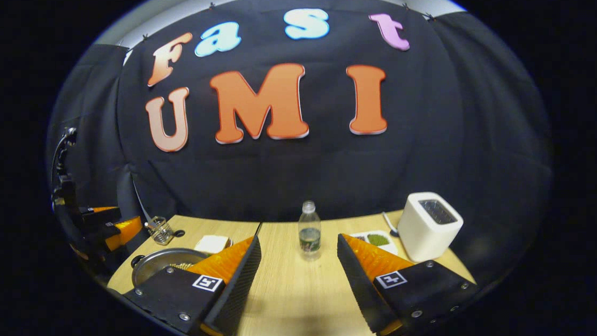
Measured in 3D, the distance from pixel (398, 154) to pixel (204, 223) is 894 millimeters.
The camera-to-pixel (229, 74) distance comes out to 461 millimeters.
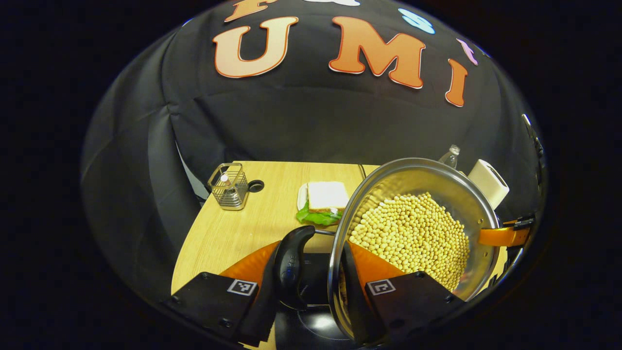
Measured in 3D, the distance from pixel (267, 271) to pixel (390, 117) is 548 millimeters.
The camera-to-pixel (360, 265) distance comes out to 85 millimeters.
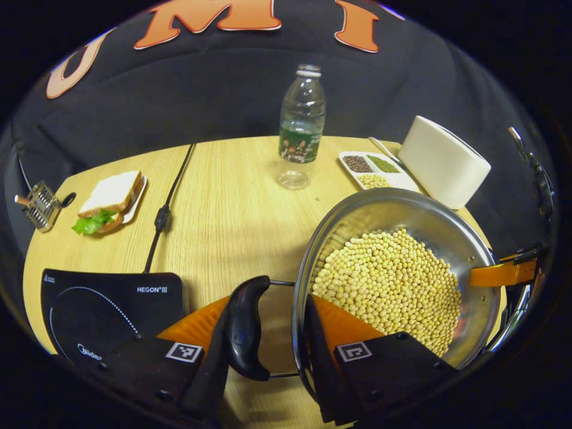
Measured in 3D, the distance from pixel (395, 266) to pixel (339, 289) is 83 millimeters.
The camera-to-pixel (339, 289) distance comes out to 166 millimeters.
